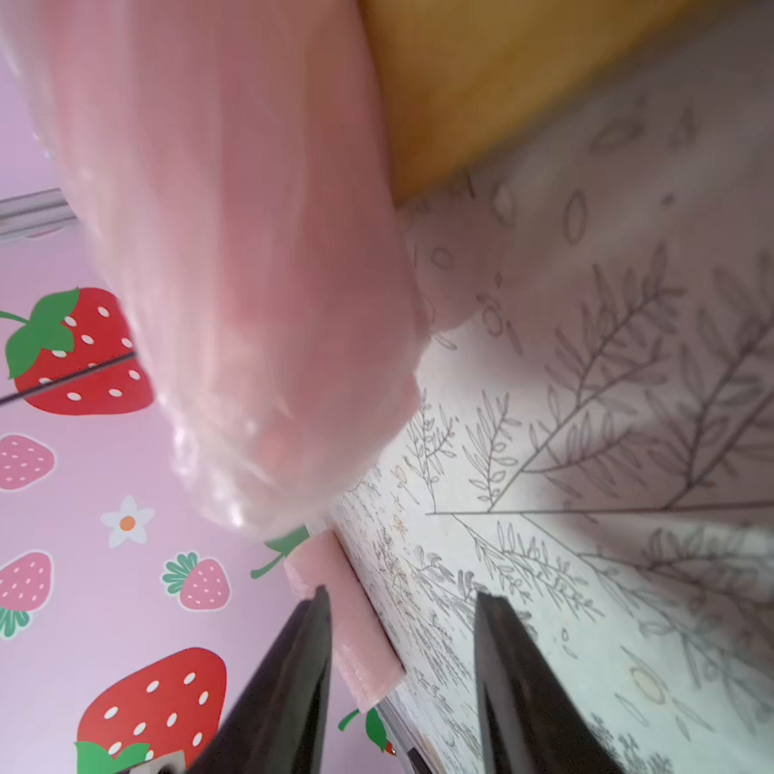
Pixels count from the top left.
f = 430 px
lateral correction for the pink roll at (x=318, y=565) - Left.
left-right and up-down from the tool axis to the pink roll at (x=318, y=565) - 7.2 cm to the left; 21.5 cm down.
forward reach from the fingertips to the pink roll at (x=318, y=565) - 20.6 cm.
